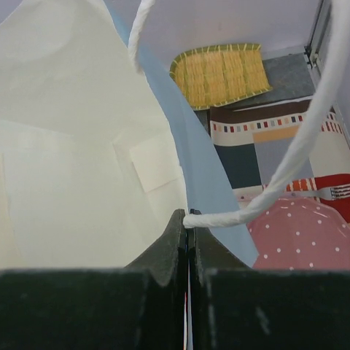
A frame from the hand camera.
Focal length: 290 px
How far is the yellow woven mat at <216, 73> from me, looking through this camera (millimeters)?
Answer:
648
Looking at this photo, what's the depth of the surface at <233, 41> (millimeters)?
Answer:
641
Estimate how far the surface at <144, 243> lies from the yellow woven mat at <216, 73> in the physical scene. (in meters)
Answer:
0.507
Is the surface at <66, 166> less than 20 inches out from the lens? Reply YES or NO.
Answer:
YES
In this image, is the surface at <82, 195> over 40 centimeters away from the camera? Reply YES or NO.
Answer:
NO
